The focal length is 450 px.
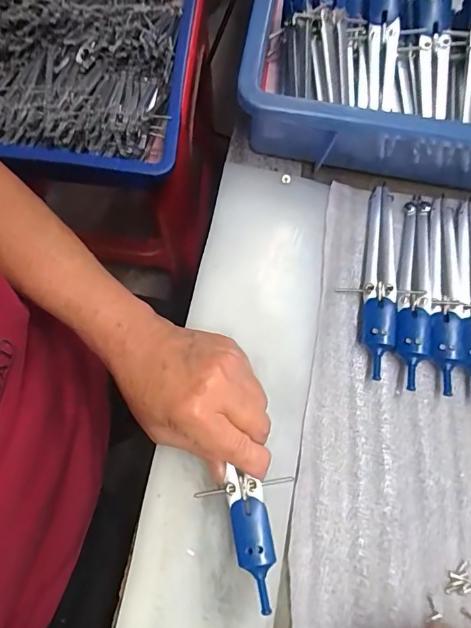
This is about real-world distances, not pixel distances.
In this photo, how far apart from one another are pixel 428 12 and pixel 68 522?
0.48 metres

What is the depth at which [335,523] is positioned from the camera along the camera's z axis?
0.31 meters

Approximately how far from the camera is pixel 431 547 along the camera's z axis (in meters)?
0.31

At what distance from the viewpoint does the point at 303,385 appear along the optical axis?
0.32 m

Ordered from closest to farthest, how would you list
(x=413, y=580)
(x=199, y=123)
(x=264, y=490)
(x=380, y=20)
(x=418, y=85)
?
(x=264, y=490), (x=413, y=580), (x=380, y=20), (x=418, y=85), (x=199, y=123)

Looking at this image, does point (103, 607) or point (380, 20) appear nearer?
point (380, 20)

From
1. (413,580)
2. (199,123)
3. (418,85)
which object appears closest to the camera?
(413,580)

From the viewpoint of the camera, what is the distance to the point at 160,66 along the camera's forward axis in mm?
545

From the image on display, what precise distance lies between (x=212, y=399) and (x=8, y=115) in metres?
0.41

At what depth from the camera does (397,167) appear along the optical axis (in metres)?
0.36

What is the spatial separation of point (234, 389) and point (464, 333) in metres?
0.17

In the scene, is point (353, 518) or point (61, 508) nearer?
point (353, 518)

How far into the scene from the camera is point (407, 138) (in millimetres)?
303

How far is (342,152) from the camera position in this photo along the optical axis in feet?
1.13

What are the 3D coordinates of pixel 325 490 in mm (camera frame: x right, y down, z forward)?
(58, 116, 309)

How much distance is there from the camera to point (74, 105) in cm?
48.4

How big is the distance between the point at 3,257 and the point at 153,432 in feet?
0.48

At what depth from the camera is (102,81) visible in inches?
19.87

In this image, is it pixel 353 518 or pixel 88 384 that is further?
pixel 88 384

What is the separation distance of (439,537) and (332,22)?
363mm

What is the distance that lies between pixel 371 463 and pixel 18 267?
26.8 centimetres

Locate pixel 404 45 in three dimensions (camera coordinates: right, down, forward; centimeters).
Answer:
(13.0, -20.9, 35.3)

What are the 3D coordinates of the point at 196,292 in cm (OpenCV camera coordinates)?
(-2.9, -1.6, 32.2)
